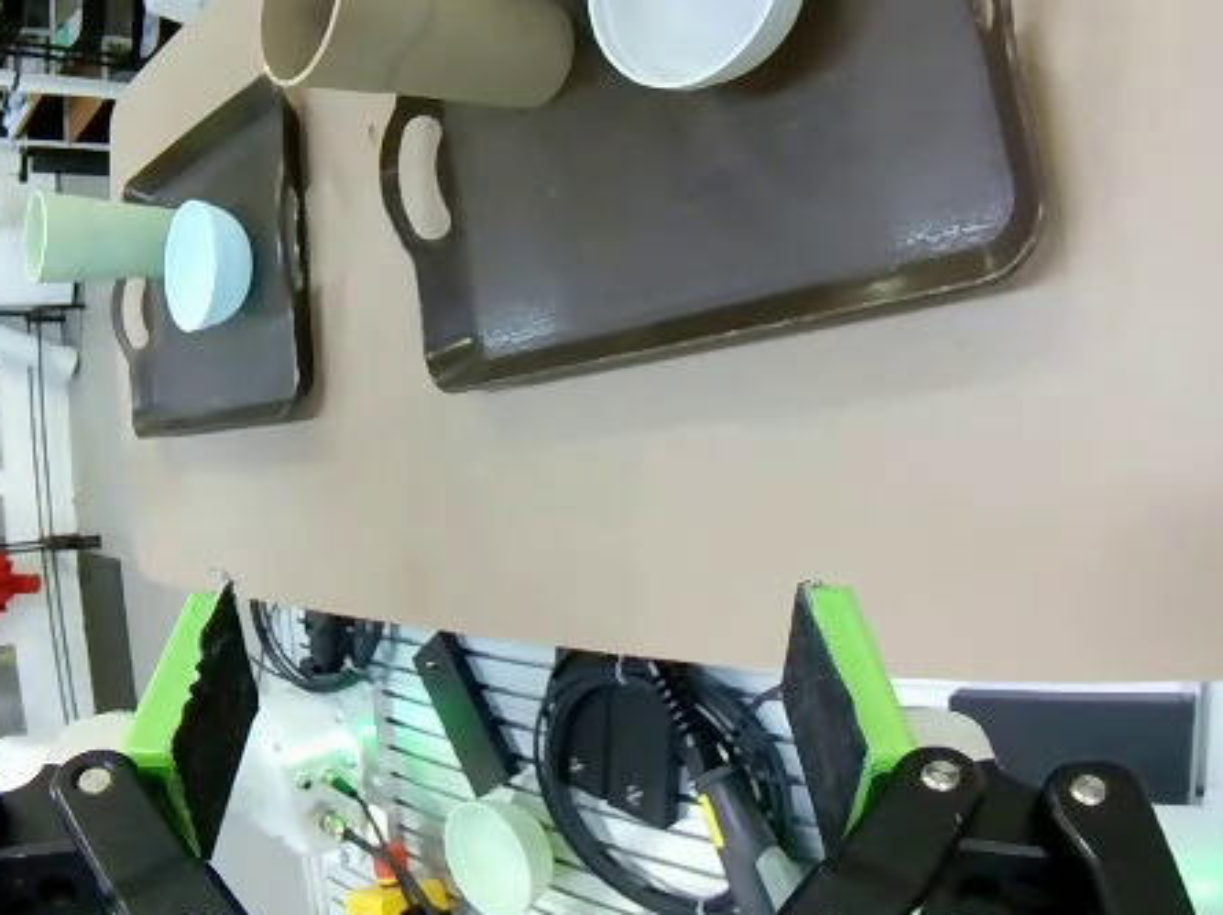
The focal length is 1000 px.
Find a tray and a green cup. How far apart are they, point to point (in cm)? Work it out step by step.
Tray: at (858, 177), depth ≈ 42.0 cm
Green cup: at (78, 237), depth ≈ 86.3 cm
Difference across the image ≈ 54.2 cm
Depth difference = 86.3 - 42.0 = 44.3 cm
Distance = sqrt(difference across the image^2 + depth difference^2) = sqrt(54.2^2 + 44.3^2) = 70.0 cm
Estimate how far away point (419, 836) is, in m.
0.94
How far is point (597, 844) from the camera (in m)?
0.74
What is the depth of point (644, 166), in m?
0.52
